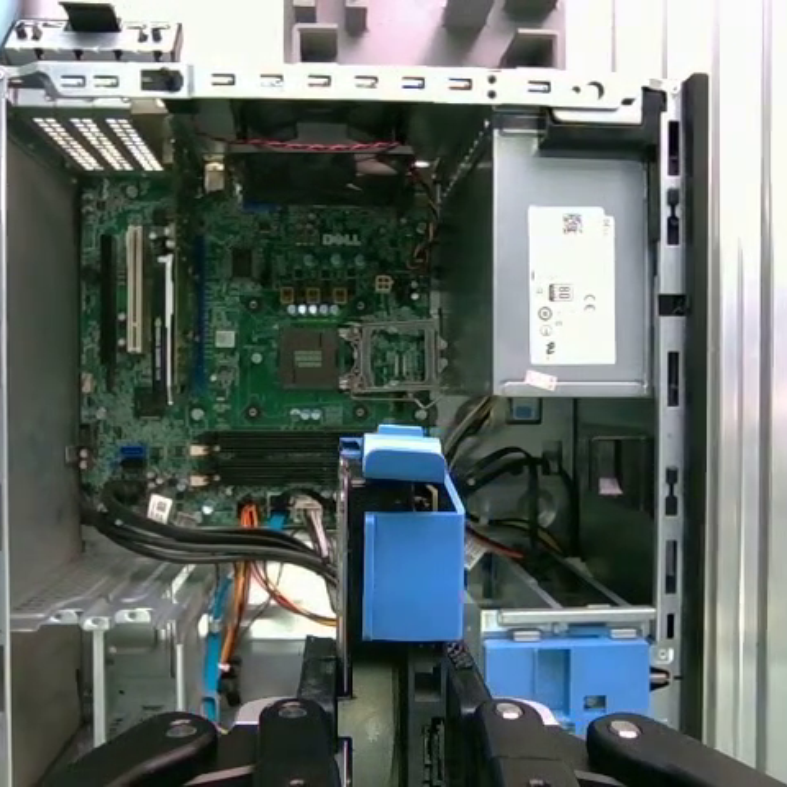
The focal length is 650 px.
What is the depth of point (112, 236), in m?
0.438
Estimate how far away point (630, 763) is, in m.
0.098
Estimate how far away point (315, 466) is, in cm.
45.1
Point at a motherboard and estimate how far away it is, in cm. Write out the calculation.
Position in the image: (251, 335)
Edges: (80, 344), (437, 347)
Size in the image = sqrt((437 - 80)**2 + (347 - 344)**2) = 357 px
True size ~ 24.5 cm
Depth = focal length * true size / size in the image = 650 * 24.5 / 357 = 44.6 cm
